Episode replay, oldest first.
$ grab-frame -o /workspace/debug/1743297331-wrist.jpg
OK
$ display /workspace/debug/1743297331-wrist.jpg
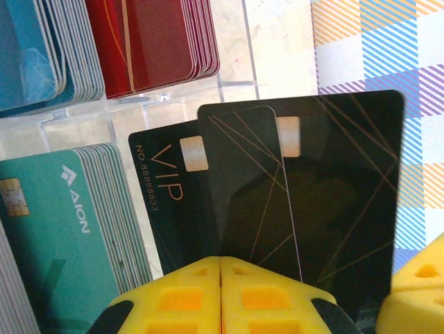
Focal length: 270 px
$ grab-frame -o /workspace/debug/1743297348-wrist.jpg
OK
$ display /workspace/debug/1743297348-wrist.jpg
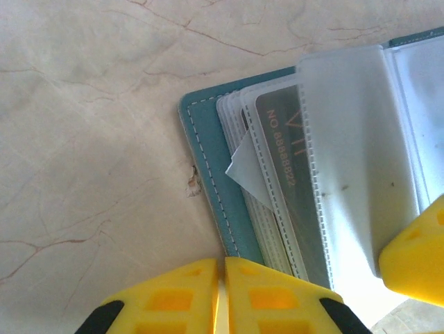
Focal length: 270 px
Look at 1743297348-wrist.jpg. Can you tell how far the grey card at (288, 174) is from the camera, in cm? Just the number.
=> 8.4
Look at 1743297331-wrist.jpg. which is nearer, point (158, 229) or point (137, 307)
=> point (137, 307)
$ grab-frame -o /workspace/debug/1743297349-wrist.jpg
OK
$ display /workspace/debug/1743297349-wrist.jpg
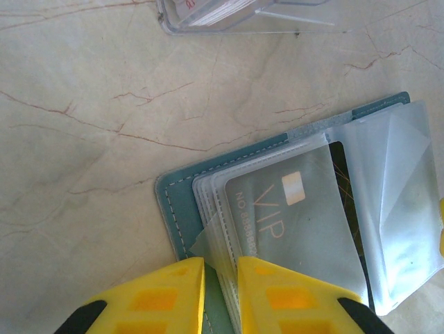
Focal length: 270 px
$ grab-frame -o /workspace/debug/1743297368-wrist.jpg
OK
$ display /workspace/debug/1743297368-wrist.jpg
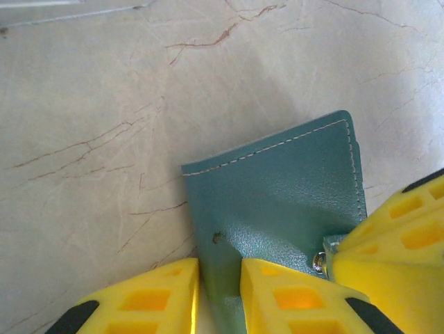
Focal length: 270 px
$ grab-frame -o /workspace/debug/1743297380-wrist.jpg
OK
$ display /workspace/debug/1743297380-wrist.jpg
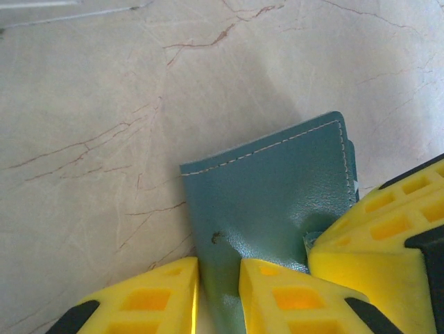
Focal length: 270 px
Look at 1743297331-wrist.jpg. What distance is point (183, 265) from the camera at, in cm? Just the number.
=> 9.3
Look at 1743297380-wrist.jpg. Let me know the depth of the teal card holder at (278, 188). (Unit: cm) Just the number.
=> 9.3
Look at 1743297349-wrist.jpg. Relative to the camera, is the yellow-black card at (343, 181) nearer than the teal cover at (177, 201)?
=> No
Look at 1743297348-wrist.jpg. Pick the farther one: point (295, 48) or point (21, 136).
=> point (295, 48)
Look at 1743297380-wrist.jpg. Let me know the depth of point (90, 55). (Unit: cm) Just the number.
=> 7.4
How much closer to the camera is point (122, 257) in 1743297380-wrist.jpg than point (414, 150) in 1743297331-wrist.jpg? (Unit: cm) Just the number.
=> 43.2
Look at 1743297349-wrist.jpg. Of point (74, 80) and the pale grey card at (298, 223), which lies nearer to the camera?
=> point (74, 80)
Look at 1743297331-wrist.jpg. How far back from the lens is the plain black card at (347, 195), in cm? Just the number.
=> 7.1
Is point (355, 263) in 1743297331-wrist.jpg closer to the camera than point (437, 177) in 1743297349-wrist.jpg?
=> Yes
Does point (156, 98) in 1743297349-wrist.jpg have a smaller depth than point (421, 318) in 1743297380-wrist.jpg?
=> No
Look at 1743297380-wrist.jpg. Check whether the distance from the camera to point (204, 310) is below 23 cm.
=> Yes
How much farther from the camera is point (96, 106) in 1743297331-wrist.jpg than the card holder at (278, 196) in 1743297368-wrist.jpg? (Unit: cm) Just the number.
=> 6.0
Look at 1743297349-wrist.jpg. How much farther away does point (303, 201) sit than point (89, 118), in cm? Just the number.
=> 2.5
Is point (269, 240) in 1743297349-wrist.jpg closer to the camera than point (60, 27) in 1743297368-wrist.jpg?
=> No
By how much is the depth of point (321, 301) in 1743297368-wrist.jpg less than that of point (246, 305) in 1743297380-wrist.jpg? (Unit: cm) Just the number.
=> 2.0
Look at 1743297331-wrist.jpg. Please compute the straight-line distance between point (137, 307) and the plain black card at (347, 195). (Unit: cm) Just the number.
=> 5.8
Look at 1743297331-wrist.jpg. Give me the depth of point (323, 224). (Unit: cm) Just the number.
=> 7.4
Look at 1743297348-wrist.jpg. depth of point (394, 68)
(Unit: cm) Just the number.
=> 11.3
